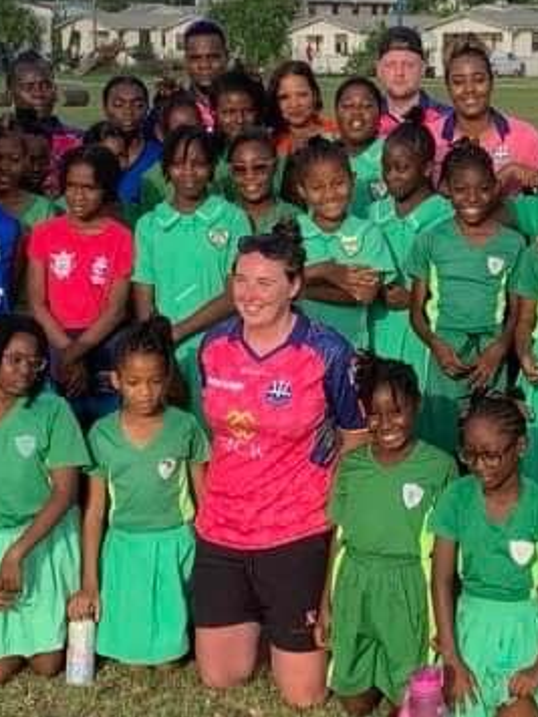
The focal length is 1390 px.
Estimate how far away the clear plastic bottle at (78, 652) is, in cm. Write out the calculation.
Opposite edges: (82, 618), (79, 687)
Physical span ≈ 24.5 cm
Apparent span = √((82 - 79)² + (687 - 618)²) = 69 px
Depth = focal length · physical span / apparent span = 1390 · 24.5 / 69 = 493.6 cm
